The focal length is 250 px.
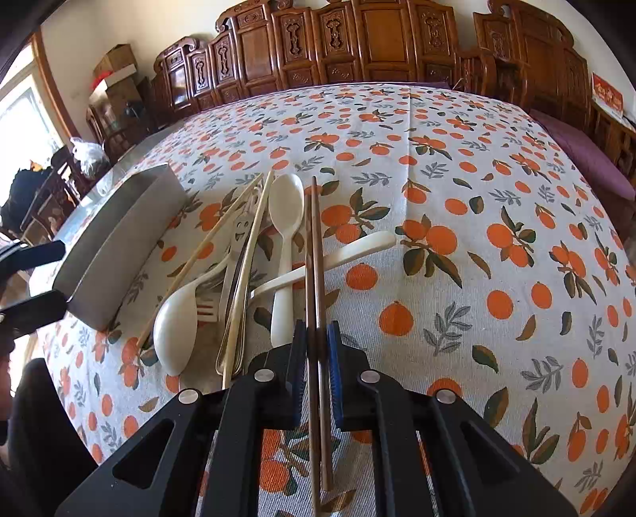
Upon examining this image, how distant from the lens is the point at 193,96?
1233mm

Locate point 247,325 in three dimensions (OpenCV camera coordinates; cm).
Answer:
(-4.5, 3.7, 15.2)

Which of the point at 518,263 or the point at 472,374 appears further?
the point at 518,263

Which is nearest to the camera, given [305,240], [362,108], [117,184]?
[305,240]

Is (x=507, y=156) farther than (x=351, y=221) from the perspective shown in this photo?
Yes

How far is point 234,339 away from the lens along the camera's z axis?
0.137 m

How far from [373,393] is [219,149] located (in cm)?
41.9

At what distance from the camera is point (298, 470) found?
9.5 centimetres

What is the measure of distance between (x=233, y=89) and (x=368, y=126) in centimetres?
135.9

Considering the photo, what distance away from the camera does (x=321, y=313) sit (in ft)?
0.421

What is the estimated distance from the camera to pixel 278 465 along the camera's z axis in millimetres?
97

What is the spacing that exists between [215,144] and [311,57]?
1.006 m

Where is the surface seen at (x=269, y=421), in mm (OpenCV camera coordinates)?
(-15, 47, 64)

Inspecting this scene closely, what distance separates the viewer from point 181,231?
0.769ft

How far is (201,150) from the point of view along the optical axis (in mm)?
383

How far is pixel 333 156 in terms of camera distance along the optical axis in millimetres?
258

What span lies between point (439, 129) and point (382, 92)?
9.17 inches

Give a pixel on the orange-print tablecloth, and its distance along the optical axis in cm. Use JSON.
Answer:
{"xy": [457, 199], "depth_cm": 18.4}
